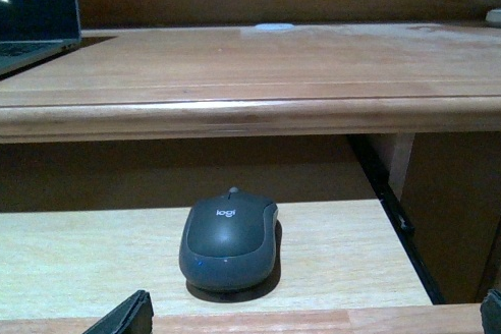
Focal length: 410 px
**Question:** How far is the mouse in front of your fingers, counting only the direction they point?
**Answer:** 11.2 cm

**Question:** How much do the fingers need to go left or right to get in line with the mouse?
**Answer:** 3.6 cm left

